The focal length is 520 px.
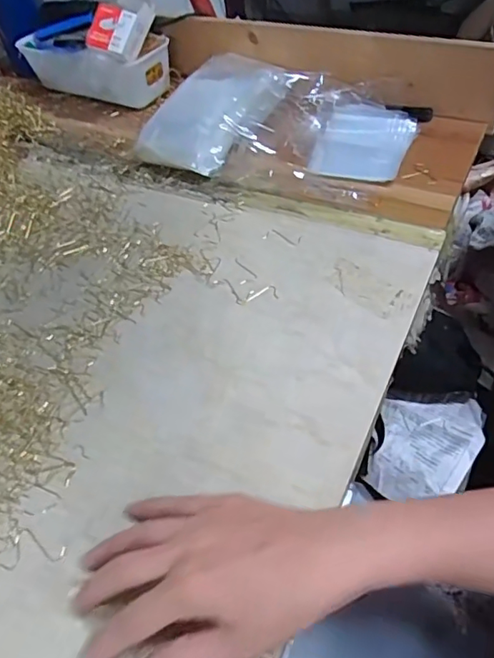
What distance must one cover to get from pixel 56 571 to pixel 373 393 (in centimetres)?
23.8

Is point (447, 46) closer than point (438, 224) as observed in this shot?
No

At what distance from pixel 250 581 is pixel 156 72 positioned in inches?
24.26

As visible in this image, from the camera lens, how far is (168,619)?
27.9 centimetres

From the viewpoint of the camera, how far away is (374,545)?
27.7 centimetres

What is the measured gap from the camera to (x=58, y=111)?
2.343ft

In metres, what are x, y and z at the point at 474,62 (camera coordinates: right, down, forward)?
(0.243, -0.285, 0.531)

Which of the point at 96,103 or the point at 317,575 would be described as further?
the point at 96,103

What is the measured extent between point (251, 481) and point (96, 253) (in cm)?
28.3

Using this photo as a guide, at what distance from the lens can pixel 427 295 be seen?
450 millimetres

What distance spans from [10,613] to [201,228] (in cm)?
34.4

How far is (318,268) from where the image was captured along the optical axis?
46.3 centimetres

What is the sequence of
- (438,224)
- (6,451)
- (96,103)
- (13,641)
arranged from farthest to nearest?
1. (96,103)
2. (438,224)
3. (6,451)
4. (13,641)

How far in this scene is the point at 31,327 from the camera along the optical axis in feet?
1.553

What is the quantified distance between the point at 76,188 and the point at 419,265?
38.0 cm

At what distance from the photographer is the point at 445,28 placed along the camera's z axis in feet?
7.687

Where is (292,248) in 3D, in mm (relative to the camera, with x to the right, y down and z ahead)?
(44, -76, 485)

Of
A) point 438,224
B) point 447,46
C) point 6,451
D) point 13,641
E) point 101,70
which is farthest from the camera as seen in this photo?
point 101,70

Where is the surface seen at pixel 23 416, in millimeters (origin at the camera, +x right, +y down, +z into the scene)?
(-167, 65, 415)

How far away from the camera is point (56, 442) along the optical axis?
0.398 m

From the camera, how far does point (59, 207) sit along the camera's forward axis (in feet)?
1.890

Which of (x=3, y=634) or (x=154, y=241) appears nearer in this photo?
(x=3, y=634)

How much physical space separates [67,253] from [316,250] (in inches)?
9.52
